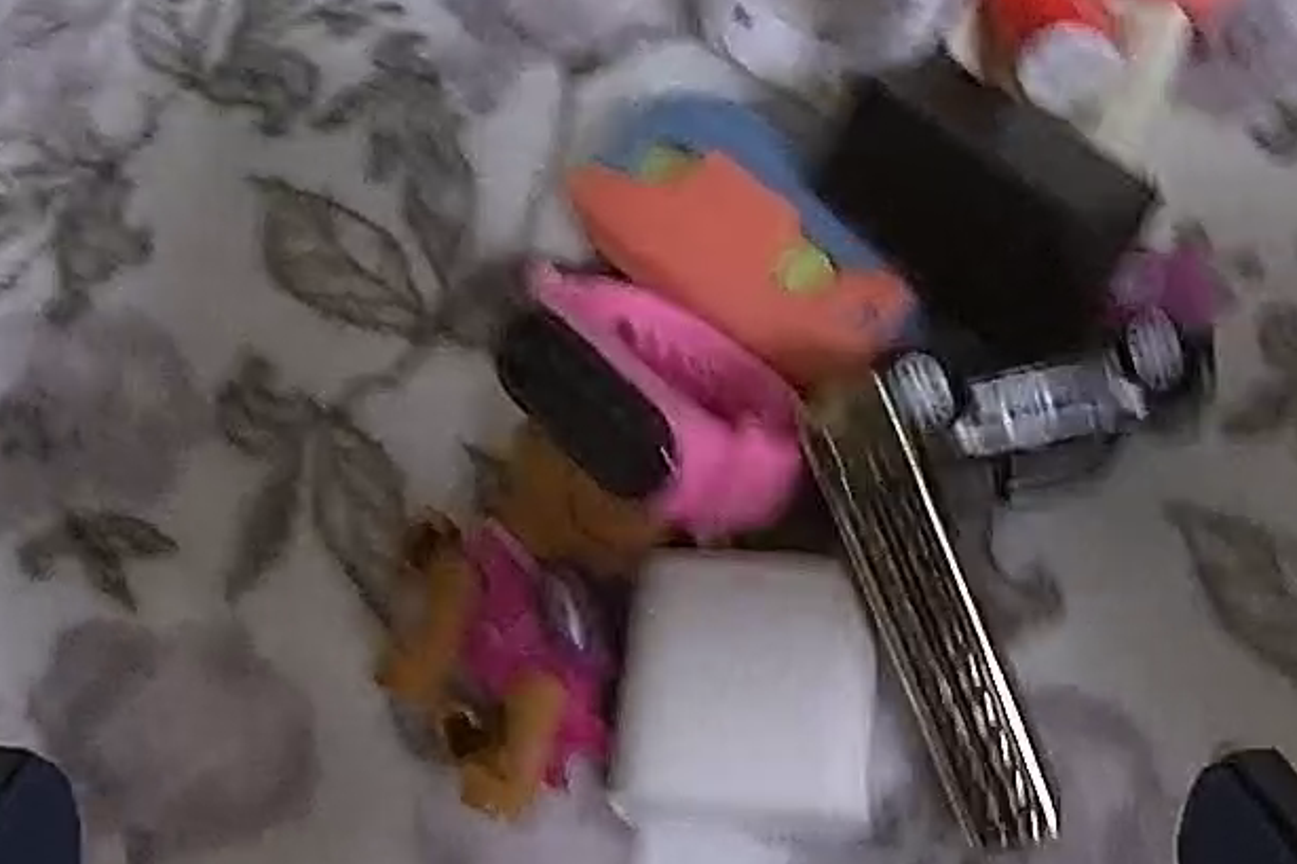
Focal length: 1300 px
Would the silver toy car be in the half of this photo touching the neighbouring image if the neighbour went on the right?
[A] yes
[B] no
[A] yes
If objects are stored in an array ordered by image column, with index 0 at the left, which gets index 0: the silver toy car or the pink-dressed doll?
[A] the silver toy car
[B] the pink-dressed doll
[B] the pink-dressed doll
In the camera's view, should the gripper head left or right to get from the pink-dressed doll to the black cube located at (985,199)?
[A] right
[B] left
[A] right
